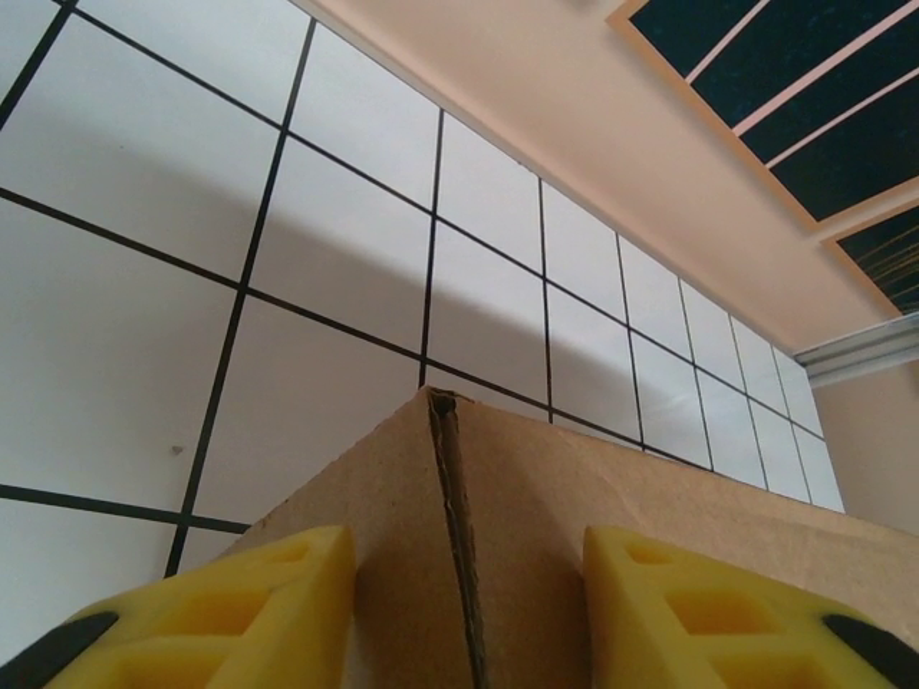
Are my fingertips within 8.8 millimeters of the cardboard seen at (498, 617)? nope
